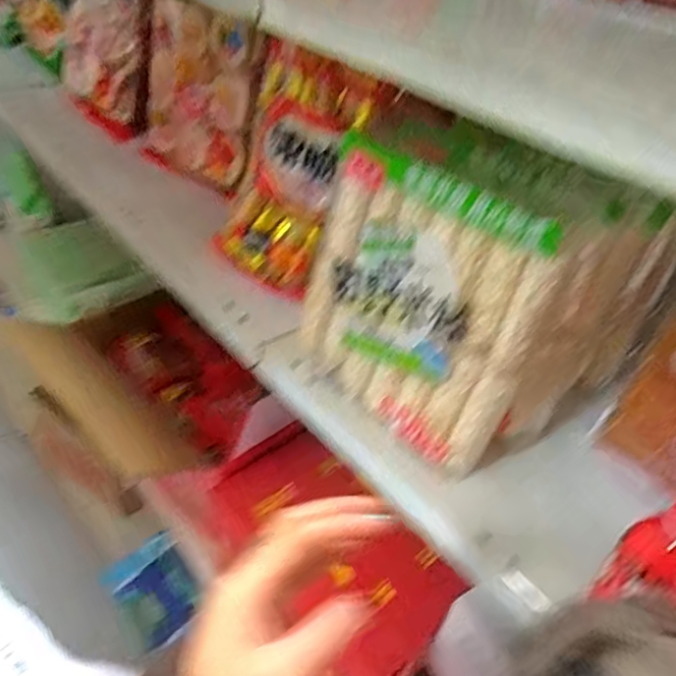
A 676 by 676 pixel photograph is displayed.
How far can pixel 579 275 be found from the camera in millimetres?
483

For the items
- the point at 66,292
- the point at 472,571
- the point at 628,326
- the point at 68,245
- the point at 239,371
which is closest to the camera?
the point at 472,571

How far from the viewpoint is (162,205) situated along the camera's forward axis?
4.759ft

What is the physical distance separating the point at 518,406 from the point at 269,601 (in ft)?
1.126

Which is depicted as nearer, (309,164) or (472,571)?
(472,571)

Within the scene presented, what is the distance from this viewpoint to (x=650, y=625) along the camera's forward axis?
279mm

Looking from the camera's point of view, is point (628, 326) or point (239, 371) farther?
point (239, 371)

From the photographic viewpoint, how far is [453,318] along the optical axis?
501mm

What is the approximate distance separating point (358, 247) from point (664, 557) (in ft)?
1.099

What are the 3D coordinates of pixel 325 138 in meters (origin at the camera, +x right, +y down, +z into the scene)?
(-0.013, -0.215, 0.657)

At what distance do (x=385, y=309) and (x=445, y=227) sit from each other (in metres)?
0.094

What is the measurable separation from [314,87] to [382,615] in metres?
0.623

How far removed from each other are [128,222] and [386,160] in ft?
3.743

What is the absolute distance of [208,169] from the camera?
923 mm

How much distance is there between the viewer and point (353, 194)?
0.540 meters

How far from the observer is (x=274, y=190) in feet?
2.292

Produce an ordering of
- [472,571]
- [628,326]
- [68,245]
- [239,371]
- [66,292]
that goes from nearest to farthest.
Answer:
1. [472,571]
2. [628,326]
3. [239,371]
4. [66,292]
5. [68,245]

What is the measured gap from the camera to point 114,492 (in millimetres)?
1538

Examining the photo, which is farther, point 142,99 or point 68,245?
point 68,245

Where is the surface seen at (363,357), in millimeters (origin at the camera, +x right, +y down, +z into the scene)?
(24, 18, 578)

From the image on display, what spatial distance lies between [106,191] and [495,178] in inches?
45.17

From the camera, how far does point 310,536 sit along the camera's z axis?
0.298m

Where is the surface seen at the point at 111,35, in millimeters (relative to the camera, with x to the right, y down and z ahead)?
(-397, -530, 1069)
